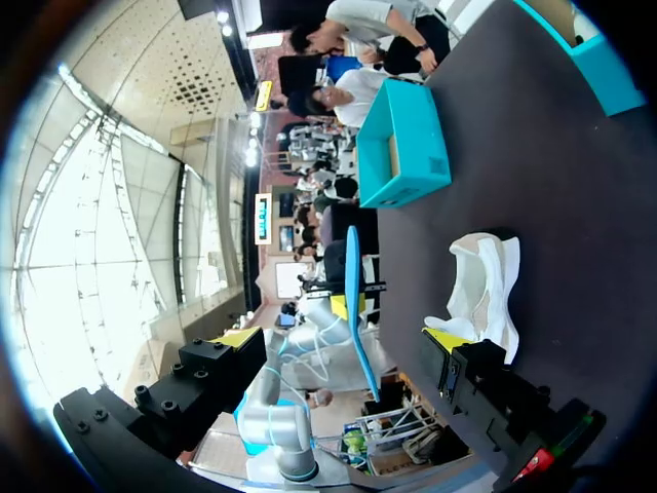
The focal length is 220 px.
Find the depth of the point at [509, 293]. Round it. 30 centimetres.
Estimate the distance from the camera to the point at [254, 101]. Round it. 498 centimetres.
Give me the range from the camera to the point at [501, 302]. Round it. 26 centimetres.
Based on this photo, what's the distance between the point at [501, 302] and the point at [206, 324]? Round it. 700 centimetres.
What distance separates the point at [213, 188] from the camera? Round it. 557 centimetres.
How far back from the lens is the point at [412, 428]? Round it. 152 centimetres.
